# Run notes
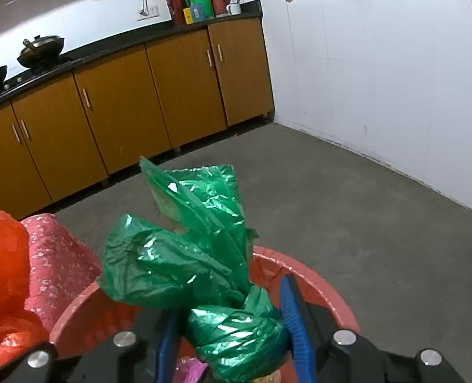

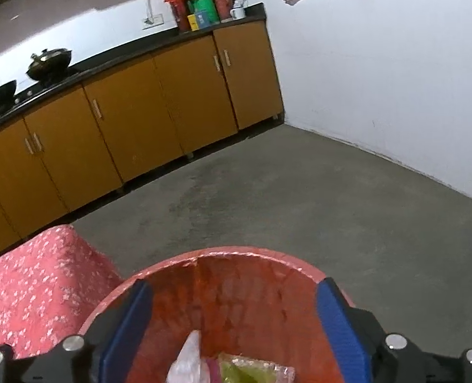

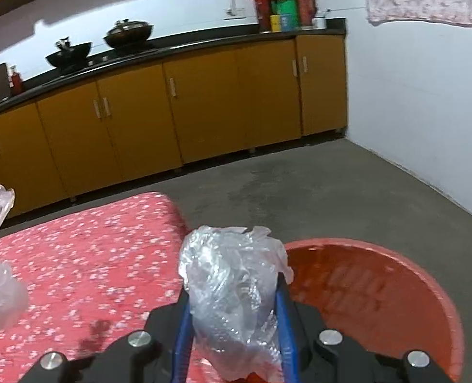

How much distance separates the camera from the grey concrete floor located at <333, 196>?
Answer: 4.5ft.
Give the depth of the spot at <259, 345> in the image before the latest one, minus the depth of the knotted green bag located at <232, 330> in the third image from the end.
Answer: 0.9ft.
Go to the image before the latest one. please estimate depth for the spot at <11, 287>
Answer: 1.2ft.
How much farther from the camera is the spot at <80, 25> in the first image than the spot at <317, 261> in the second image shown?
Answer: 2.2ft.
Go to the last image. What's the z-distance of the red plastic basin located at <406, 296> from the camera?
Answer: 1.0ft.
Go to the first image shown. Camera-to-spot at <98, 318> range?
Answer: 0.9ft.
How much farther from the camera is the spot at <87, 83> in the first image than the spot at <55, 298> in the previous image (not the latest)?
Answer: 3.4ft.
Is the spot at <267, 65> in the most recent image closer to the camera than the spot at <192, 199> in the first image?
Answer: No.
